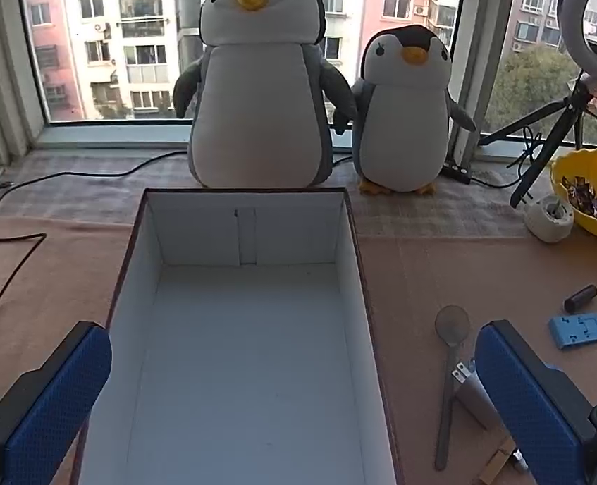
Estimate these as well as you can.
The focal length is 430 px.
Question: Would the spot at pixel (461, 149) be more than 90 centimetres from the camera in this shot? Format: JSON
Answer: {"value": false}

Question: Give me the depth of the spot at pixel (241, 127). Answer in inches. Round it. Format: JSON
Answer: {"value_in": 19}

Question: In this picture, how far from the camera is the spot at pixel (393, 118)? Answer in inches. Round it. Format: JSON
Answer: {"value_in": 19}

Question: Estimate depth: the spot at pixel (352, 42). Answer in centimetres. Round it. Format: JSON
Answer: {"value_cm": 54}

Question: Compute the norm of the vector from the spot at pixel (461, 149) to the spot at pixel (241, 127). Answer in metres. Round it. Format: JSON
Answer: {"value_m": 0.33}

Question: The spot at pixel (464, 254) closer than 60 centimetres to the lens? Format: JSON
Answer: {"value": true}

